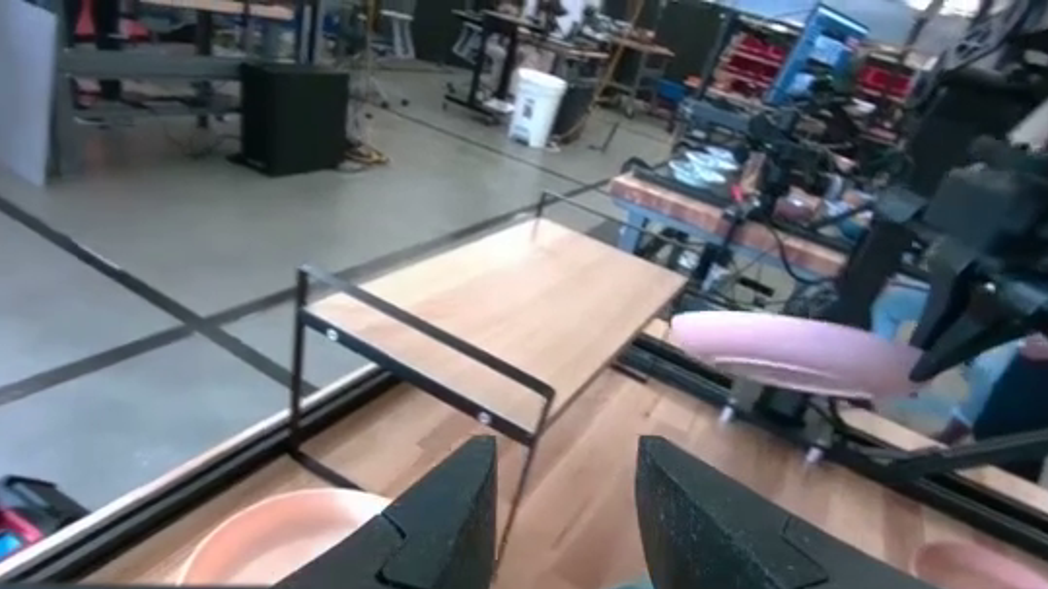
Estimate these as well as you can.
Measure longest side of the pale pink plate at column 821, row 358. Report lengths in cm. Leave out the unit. 15.7
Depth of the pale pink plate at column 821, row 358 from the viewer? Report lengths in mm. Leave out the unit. 419
